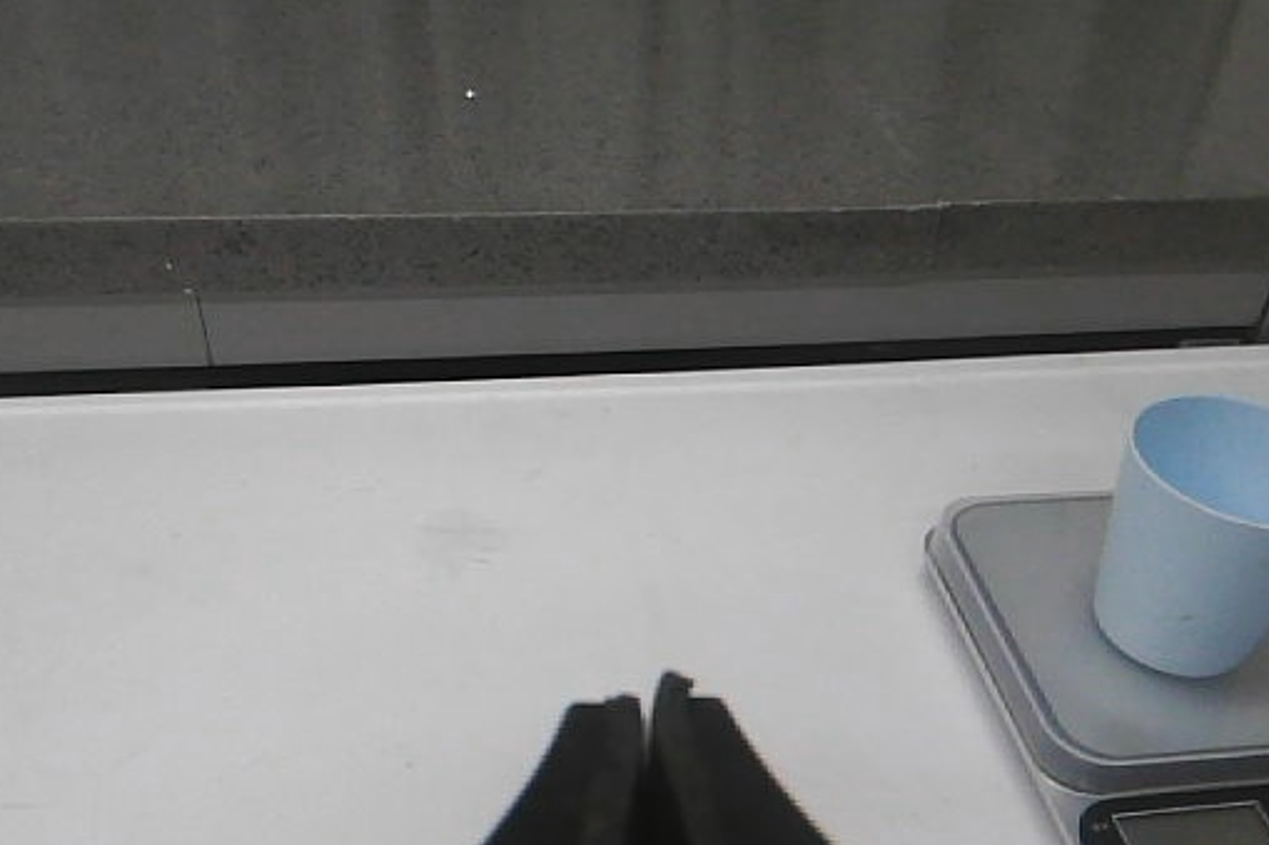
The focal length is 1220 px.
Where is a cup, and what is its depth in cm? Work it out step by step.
Pixel: (1197, 604)
Endpoints: (1175, 673), (1264, 408)
Apparent size = sqrt((1264 - 1175)^2 + (673 - 408)^2) = 280 px
Real size ≈ 10.0 cm
Distance = focal length * real size / apparent size = 1220 * 10.0 / 280 = 43.6 cm
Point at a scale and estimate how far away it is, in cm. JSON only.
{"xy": [1247, 813], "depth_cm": 42.4}
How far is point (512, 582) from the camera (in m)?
0.528
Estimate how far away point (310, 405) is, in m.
0.623
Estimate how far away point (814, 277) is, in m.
0.637
